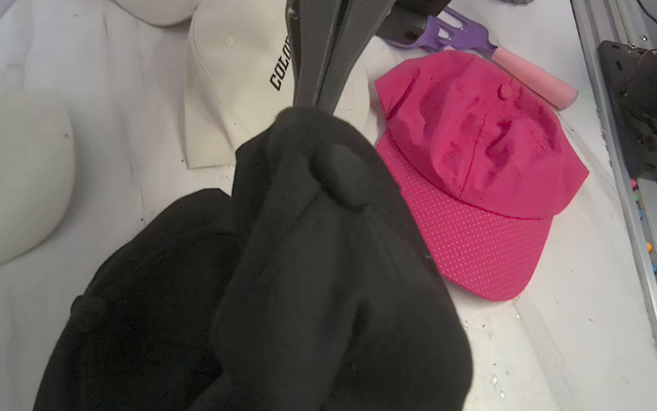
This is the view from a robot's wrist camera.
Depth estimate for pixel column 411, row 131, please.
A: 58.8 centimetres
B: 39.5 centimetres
B
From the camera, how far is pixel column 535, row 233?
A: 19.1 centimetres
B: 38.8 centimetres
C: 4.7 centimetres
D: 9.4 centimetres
B
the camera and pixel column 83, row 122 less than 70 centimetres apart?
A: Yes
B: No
A
